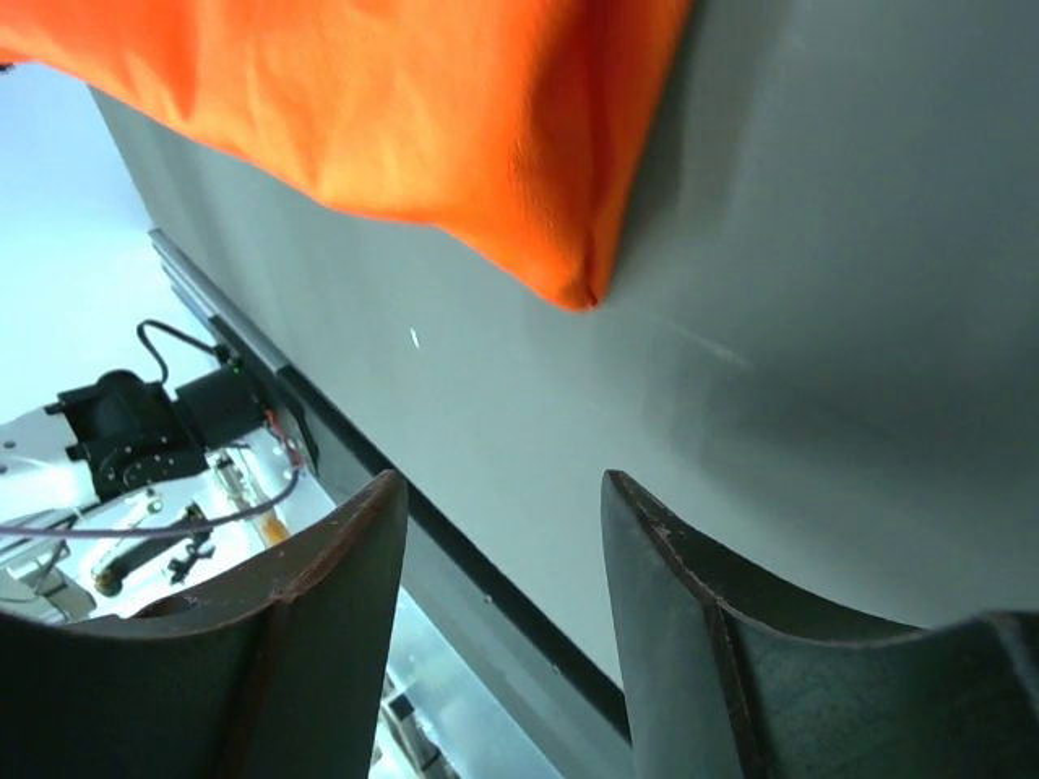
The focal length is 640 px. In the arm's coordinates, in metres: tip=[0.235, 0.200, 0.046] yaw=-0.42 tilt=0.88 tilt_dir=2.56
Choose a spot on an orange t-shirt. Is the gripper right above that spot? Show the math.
Orange t-shirt: at (484, 120)
Spot straight below the gripper: (615, 410)
Offset right in the image ≈ -0.010 m
Offset up in the image ≈ 0.079 m
Image right, in the arm's axes = (cos(yaw), sin(yaw)) = (cos(-0.42), sin(-0.42)) = (0.913, -0.408)
Image up, in the arm's axes = (-sin(yaw), cos(yaw)) = (0.408, 0.913)
Move = offset right × image right + offset up × image up = -0.010 × (0.913, -0.408) + 0.079 × (0.408, 0.913) = (0.023, 0.076) m
New position = tip + move = (0.235, 0.200) + (0.023, 0.076) = (0.258, 0.276) m
Length of the move = √(0.023² + 0.076²) = 0.079 m
Lined up (within 0.02 m)? 0.079 ≥ 0.02, so no
